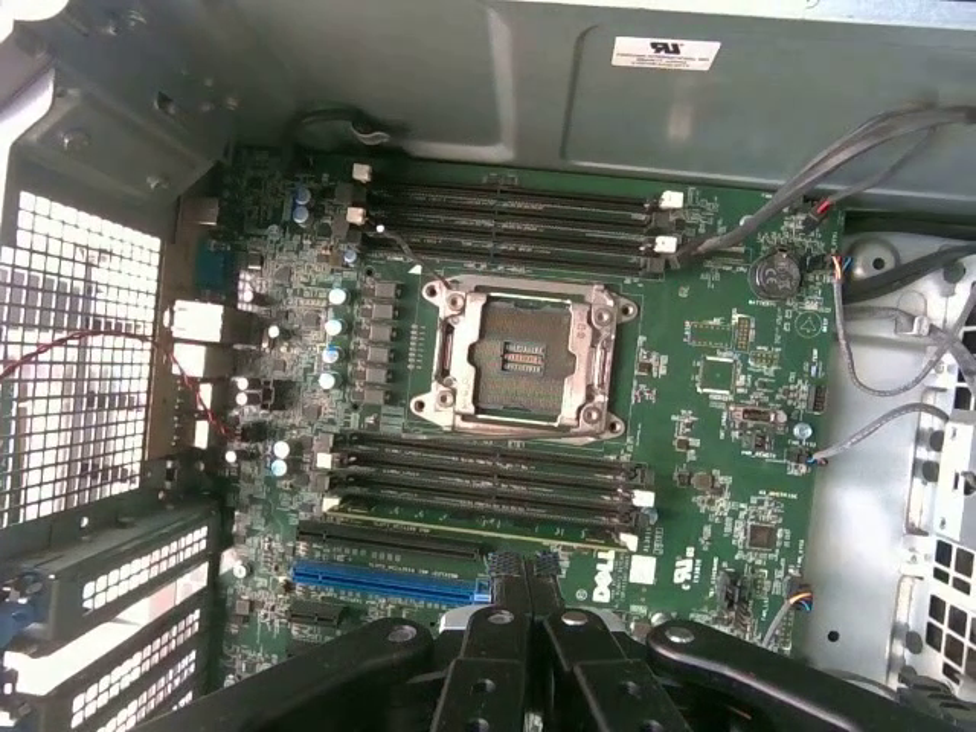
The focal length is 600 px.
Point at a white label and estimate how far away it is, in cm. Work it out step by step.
Location: (673, 54)
Endpoints: (614, 51), (716, 56)
Apparent size = √((716 − 614)² + (56 − 51)²) = 102 px
Real size ≈ 3.0 cm
Depth = focal length × real size / apparent size = 600 × 3.0 / 102 = 17.6 cm
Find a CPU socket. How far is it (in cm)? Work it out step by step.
Location: (523, 351)
Endpoints: (435, 352), (610, 364)
Apparent size = √((610 − 435)² + (364 − 352)²) = 175 px
Real size ≈ 8.3 cm
Depth = focal length × real size / apparent size = 600 × 8.3 / 175 = 28.5 cm
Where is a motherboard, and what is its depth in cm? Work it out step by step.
Location: (485, 366)
Endpoints: (229, 414), (813, 450)
Apparent size = √((813 − 229)² + (450 − 414)²) = 585 px
Real size ≈ 28.3 cm
Depth = focal length × real size / apparent size = 600 × 28.3 / 585 = 29.0 cm
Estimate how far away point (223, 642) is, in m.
0.304
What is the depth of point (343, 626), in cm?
29.9
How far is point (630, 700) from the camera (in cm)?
7.7
